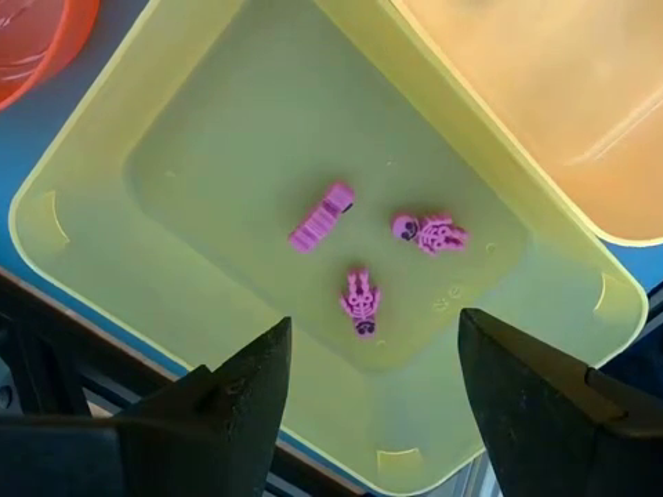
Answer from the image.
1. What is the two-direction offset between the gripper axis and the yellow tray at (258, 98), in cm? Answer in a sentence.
The in-plane displacement from the gripper axis to the yellow tray at (258, 98) amounts to 3.7 centimetres left and 5.2 centimetres up.
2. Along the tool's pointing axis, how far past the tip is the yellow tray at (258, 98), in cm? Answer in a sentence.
Along where the gripper points, the separation between its tips and the yellow tray at (258, 98) is 9.6 centimetres.
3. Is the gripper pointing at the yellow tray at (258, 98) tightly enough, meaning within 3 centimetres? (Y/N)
N
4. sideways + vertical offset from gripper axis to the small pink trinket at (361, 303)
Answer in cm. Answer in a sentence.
The alignment correction needed for the small pink trinket at (361, 303) in the gripper frame is 0.7 centimetres right and 3.8 centimetres down.
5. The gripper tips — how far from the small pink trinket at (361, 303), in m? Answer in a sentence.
The straight-line distance between the gripper tips and the small pink trinket at (361, 303) is 0.100 metres.
